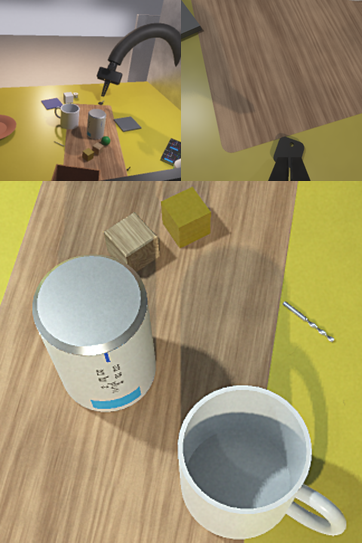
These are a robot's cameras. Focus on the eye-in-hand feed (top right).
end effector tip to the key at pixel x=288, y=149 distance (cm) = 3.7
